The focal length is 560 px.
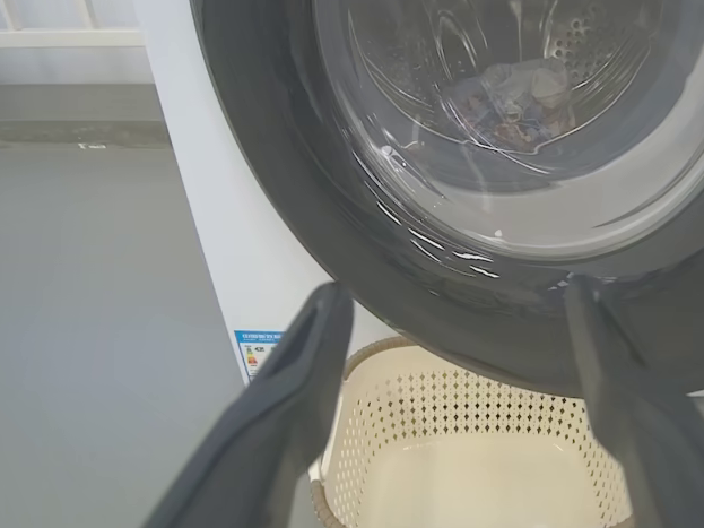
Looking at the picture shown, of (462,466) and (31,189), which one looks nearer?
(462,466)

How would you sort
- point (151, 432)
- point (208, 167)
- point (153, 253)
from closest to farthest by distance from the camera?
point (208, 167) < point (151, 432) < point (153, 253)

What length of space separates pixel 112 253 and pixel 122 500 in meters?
0.447

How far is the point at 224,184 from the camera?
1.718 ft

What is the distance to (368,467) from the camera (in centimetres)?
61.4

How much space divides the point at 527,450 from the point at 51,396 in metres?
0.578

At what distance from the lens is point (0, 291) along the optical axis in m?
0.946

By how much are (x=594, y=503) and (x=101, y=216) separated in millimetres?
916

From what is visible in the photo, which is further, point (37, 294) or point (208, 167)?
point (37, 294)

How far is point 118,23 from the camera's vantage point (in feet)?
3.904

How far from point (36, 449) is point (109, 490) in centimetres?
11.6

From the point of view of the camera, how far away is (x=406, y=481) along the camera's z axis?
61.7 cm

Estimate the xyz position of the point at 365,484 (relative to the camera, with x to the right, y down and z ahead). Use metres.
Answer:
(0.018, 0.224, 0.605)

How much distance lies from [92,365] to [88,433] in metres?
0.113

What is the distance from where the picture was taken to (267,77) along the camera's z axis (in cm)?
42.2

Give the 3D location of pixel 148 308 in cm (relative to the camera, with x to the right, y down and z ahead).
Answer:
(-28.3, 6.0, 88.5)

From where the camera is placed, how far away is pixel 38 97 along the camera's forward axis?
4.390ft

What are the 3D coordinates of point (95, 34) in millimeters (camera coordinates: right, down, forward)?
(-521, -473, 1210)

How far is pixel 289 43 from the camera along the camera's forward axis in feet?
1.348

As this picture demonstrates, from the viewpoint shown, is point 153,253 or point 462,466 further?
point 153,253

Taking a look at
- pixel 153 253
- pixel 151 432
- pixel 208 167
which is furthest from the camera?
pixel 153 253

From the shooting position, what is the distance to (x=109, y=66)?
1292 millimetres

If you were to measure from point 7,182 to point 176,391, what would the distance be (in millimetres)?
716
